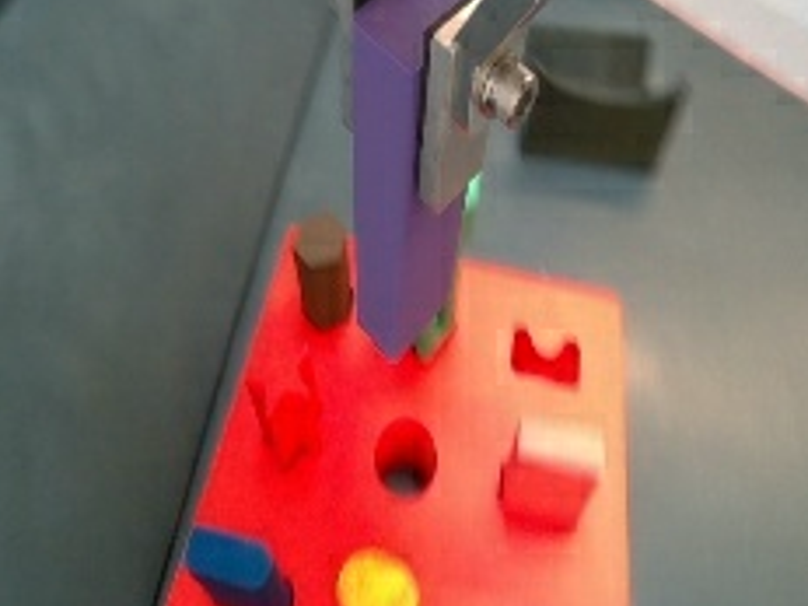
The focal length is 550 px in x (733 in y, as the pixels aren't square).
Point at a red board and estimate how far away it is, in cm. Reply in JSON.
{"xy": [557, 604], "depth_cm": 27.6}
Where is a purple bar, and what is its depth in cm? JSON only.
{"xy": [404, 250], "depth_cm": 15.4}
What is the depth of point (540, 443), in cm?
26.2
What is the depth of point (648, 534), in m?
0.338
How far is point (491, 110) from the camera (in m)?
0.110
